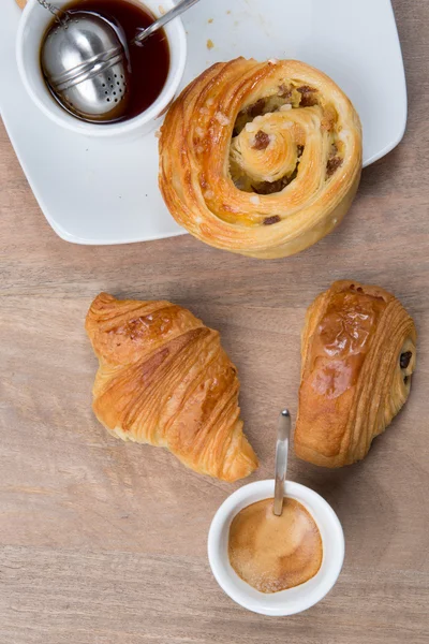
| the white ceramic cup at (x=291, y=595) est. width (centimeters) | 7 |
